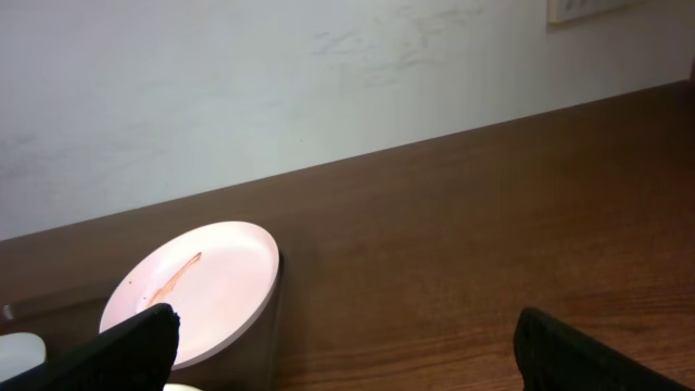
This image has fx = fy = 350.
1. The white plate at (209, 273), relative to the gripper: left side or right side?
Left
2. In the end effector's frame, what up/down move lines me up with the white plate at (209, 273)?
Down: 18.2 centimeters
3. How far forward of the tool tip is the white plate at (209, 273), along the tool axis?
26.1 centimeters
